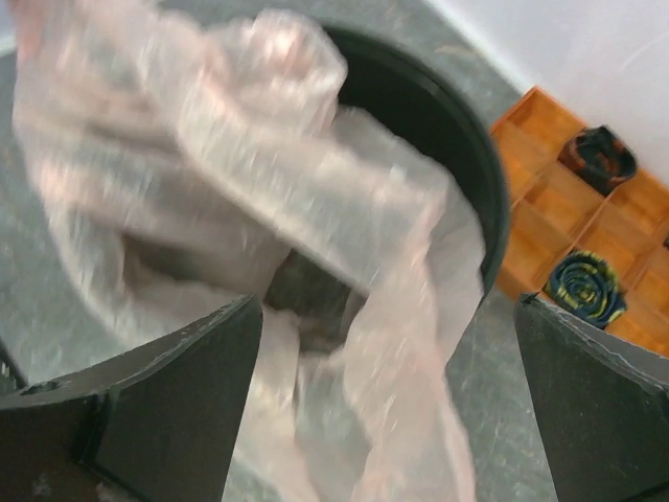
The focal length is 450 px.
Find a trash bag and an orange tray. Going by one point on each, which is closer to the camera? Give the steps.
Trash bag: pixel (204, 164), depth ~ 17.8 cm
Orange tray: pixel (568, 219), depth ~ 59.7 cm
Comparison: 17.8 < 59.7
Closer to the camera: trash bag
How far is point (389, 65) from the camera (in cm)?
30.5
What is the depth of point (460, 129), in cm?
29.7
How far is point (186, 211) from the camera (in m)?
0.254
